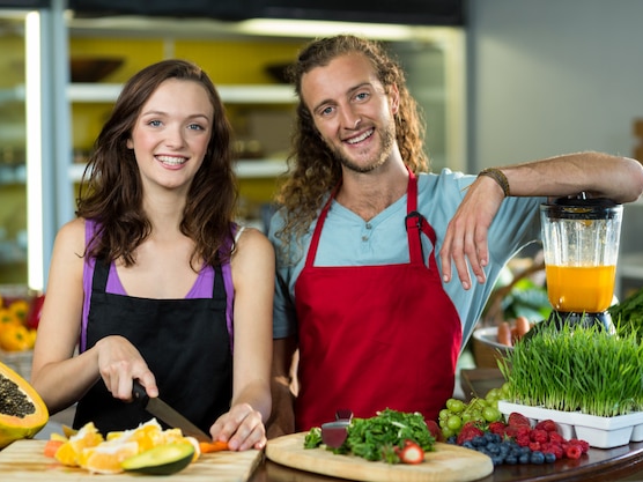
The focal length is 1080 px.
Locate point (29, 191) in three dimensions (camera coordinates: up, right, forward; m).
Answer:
(0.23, -1.36, 5.05)

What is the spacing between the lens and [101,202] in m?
2.60

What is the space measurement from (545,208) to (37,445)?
1.11 m

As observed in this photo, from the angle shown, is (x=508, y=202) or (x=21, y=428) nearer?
(x=21, y=428)

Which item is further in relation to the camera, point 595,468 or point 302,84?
point 302,84

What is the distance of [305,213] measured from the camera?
277cm

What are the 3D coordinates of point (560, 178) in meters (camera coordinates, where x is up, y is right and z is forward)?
(0.14, 0.52, 2.35)

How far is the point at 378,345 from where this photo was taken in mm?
2596

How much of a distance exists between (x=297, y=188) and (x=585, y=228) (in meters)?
0.88

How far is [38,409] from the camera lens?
6.85 feet

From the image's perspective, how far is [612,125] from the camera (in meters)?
5.61

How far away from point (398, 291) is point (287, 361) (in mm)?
375

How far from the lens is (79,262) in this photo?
2.50 metres

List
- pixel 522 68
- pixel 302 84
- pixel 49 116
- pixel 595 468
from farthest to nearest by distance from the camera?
1. pixel 522 68
2. pixel 49 116
3. pixel 302 84
4. pixel 595 468

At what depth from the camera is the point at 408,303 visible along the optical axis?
8.57 ft

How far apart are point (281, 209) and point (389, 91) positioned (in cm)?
42

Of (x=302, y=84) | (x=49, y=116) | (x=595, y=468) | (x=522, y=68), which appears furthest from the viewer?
(x=522, y=68)

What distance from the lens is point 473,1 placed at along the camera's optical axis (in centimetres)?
624

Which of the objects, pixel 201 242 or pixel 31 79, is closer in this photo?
pixel 201 242

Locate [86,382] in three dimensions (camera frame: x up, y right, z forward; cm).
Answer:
(-29, -49, 227)

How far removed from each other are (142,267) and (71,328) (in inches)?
8.5

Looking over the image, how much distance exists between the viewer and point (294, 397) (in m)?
2.74

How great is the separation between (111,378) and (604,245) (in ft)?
3.35
